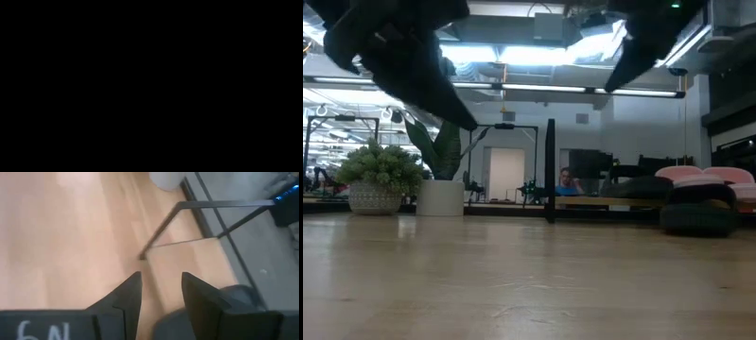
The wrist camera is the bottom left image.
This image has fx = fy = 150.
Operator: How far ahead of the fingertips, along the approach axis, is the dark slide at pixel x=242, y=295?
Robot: The dark slide at pixel x=242, y=295: 13.4 cm.
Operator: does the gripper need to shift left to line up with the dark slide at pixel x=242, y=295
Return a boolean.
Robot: False
